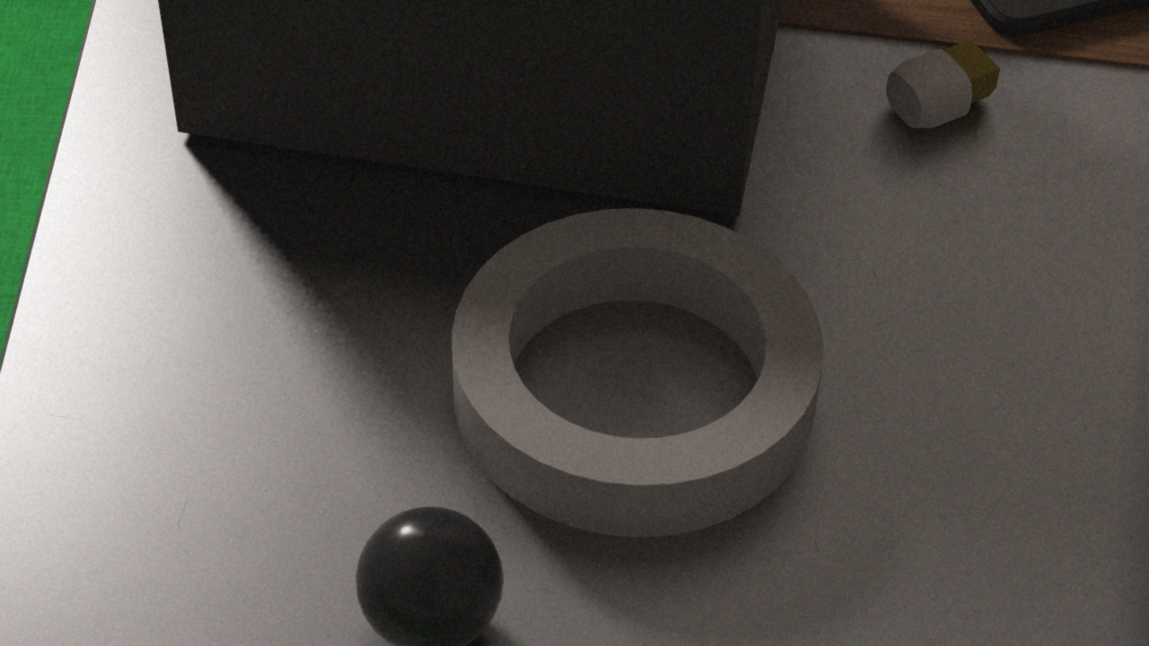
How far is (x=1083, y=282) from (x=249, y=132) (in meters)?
0.276

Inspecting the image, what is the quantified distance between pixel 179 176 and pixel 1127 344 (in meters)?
0.309

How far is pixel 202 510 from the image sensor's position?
0.638m

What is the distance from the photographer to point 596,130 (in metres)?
0.705

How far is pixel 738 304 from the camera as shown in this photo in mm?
674

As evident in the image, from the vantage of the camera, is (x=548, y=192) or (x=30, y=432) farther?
(x=548, y=192)

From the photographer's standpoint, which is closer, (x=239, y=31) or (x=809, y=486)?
(x=809, y=486)

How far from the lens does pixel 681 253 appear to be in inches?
26.70

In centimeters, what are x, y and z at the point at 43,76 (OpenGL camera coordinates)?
(-42.0, 19.5, -175.7)

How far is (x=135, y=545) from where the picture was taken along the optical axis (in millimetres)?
629

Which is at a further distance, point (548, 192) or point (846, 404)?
point (548, 192)

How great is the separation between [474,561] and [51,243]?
20.7 cm

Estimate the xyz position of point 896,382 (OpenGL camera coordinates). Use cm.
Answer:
(9.8, -1.8, -67.6)

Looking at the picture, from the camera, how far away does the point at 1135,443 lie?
66.2cm

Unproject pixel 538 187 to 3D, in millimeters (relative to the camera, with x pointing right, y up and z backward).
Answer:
(-12, 44, -731)

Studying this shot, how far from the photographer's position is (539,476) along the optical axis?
62.7cm

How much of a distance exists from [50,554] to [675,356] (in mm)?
195

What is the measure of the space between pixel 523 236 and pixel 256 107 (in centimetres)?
10.8

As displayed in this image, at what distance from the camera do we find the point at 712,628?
2.015 ft

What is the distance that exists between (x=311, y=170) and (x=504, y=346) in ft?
0.398

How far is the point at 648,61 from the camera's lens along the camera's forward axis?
0.680 metres
